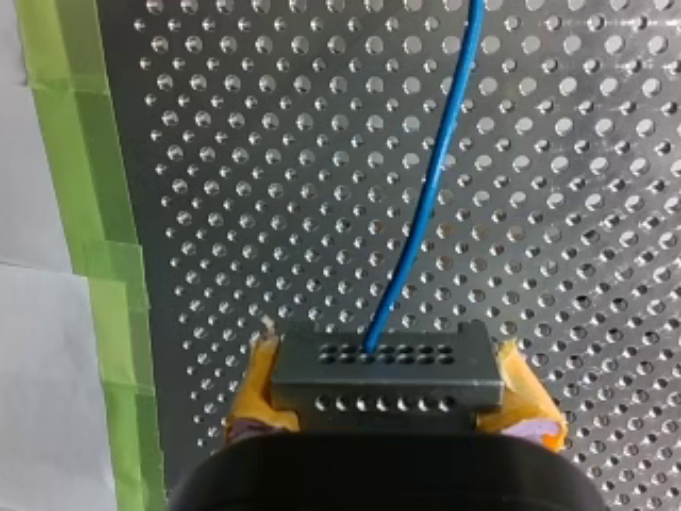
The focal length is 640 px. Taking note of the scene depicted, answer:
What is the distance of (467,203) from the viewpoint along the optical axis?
35.9cm

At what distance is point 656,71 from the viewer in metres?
0.31

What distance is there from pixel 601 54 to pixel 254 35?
18.0cm

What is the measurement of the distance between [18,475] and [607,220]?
49.9cm

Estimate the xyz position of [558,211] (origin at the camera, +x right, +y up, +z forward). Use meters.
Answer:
(0.120, 0.024, 0.348)

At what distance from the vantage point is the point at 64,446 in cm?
50.8

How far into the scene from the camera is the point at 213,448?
46.9cm

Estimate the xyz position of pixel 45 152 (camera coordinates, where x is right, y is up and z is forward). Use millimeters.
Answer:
(-180, 63, 407)

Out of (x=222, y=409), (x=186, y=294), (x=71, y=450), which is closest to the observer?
(x=186, y=294)

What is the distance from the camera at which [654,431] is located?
38.5cm

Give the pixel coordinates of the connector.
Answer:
(388, 358)

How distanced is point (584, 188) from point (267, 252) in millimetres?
189

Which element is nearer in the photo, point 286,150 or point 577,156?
point 577,156

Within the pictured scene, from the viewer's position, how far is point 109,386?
468 millimetres

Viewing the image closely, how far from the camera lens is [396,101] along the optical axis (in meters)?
0.35

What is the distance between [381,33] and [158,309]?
22.9 cm

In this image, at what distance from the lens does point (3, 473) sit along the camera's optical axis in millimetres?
549

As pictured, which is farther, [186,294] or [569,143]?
[186,294]
